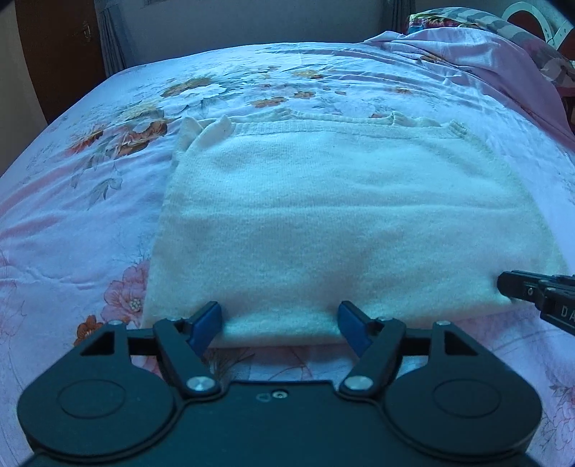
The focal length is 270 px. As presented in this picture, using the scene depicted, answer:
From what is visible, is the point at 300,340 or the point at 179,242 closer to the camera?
the point at 300,340

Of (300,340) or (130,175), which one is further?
(130,175)

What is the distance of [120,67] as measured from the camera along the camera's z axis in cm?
127.8

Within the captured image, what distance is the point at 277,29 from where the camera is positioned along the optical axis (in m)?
1.33

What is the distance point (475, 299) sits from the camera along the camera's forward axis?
0.15 meters

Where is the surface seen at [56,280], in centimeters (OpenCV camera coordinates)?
(-21.6, 3.6, 18.7)

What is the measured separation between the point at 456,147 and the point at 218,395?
373 mm

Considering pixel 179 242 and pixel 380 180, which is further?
pixel 380 180

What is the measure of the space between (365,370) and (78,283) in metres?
0.23

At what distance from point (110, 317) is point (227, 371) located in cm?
10.0

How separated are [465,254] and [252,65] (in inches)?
26.09

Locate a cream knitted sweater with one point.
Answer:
(341, 230)

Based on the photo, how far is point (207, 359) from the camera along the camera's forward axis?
0.14 meters

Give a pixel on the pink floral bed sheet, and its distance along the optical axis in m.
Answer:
(90, 200), 0.263 m

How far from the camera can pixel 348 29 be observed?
1.33 metres

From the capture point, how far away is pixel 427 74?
547 mm

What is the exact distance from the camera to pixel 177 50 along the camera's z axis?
1364mm

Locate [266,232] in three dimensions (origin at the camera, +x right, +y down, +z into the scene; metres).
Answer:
(-0.011, -0.007, 0.191)

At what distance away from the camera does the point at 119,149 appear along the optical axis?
336 millimetres
